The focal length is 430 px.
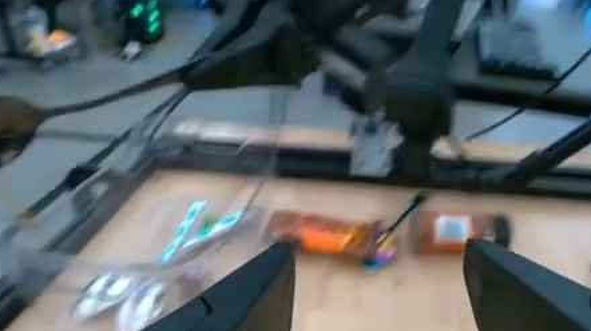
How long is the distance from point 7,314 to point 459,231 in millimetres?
424

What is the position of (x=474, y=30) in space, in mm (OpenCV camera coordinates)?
(466, -354, 1097)

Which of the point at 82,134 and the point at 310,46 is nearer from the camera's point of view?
the point at 310,46

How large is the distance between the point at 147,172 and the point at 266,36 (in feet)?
1.241

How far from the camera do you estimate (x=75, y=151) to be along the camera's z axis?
99.91 inches

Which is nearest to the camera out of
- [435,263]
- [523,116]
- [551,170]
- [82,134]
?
[435,263]

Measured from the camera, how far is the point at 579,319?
0.060m

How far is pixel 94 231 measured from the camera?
0.498m

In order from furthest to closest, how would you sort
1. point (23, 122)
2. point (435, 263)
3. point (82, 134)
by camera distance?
1. point (82, 134)
2. point (435, 263)
3. point (23, 122)

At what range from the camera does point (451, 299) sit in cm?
39.7

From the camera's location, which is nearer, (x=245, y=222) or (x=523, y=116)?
(x=245, y=222)

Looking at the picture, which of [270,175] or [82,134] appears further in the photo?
[82,134]

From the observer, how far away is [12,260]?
1.452 ft

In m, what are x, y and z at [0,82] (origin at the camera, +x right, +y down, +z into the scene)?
(-2.219, -0.629, 3.495)

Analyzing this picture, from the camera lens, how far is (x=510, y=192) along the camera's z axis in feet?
1.813

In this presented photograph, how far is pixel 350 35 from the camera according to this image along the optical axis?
26.8 centimetres

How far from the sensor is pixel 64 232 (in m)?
0.482

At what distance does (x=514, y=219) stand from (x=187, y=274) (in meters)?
0.385

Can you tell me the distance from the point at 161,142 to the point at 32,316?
31.3 cm

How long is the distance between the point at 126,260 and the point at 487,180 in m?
0.444

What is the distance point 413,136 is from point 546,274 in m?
0.509

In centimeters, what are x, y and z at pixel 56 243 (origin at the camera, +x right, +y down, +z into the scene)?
(-24.6, 8.2, 46.9)

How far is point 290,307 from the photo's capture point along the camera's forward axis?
0.323 feet
